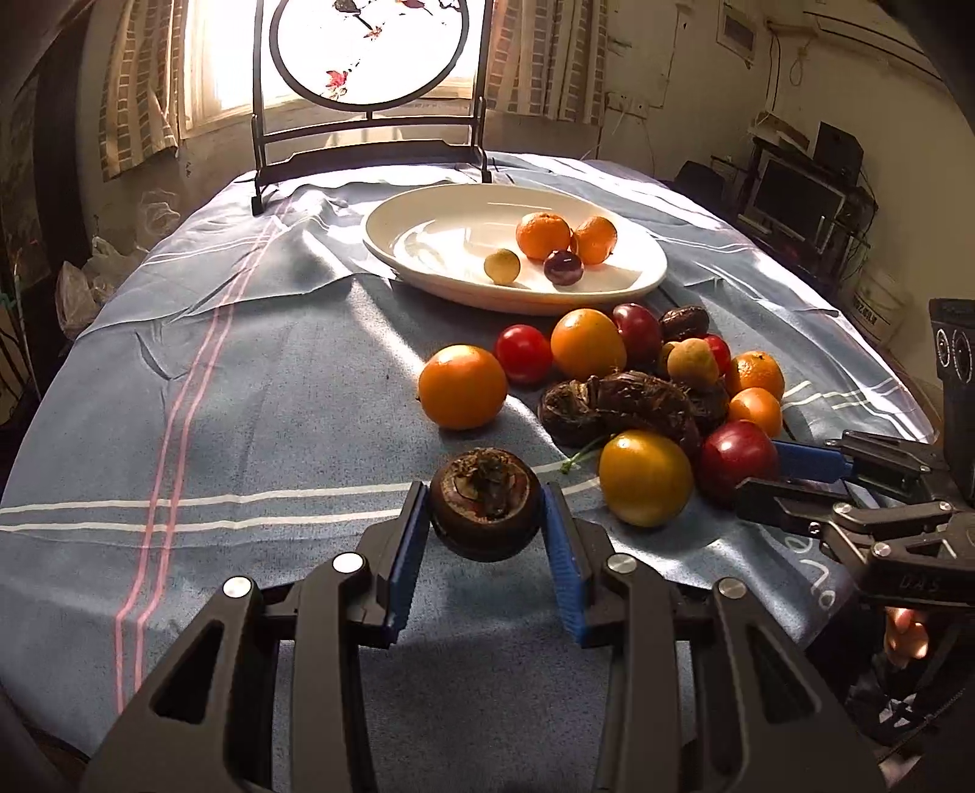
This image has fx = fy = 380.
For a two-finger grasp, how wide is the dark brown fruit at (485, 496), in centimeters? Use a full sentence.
Measured across, the dark brown fruit at (485, 496) comes to 3.2 cm.
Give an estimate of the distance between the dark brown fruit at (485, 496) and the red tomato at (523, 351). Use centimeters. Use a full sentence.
The real-world distance between the dark brown fruit at (485, 496) and the red tomato at (523, 351) is approximately 9.6 cm.
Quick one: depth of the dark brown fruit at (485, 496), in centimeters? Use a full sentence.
The depth of the dark brown fruit at (485, 496) is 10.7 cm.
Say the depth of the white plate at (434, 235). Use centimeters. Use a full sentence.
The white plate at (434, 235) is at a depth of 31.5 cm.
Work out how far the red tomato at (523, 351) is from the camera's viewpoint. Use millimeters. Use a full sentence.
From where the picture was taken, the red tomato at (523, 351) is about 185 mm away.
